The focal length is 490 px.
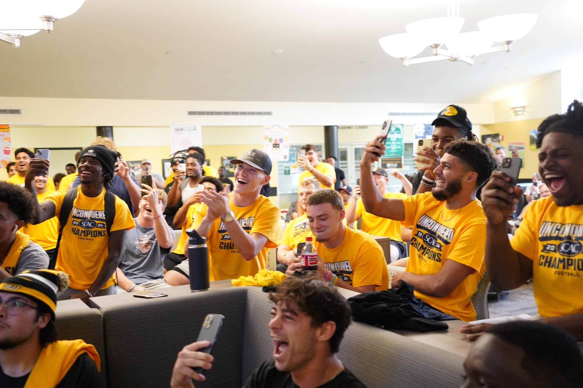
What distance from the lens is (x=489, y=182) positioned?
1.58m

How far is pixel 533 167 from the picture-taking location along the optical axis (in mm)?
12089

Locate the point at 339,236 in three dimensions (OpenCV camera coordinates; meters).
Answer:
(0.26, 0.23, 2.61)

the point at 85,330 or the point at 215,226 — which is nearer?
the point at 85,330

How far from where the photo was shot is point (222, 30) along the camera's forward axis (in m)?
6.96

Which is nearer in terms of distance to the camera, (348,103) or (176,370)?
(176,370)

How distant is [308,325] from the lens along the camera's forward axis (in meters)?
1.55

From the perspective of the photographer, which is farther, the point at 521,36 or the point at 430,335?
the point at 521,36

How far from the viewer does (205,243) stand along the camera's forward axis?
249 centimetres

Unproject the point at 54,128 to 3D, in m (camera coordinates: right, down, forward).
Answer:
(-5.72, -1.58, 11.68)

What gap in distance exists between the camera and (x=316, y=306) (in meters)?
1.57

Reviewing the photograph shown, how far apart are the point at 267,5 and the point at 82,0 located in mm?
3177

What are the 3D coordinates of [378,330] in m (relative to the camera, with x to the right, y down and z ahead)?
(0.31, 0.48, 1.71)

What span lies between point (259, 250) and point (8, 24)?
2.85 meters

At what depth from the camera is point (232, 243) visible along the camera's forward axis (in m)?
2.84

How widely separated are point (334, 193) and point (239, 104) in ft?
23.6

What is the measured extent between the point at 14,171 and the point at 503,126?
11.2 metres

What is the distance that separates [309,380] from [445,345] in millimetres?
442

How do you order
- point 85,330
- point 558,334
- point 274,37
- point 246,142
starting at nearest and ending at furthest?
point 558,334, point 85,330, point 274,37, point 246,142

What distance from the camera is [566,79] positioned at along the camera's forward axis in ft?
36.3

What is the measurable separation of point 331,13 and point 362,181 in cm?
500

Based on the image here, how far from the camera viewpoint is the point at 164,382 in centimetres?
222

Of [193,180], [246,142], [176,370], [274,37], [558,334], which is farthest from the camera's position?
[246,142]
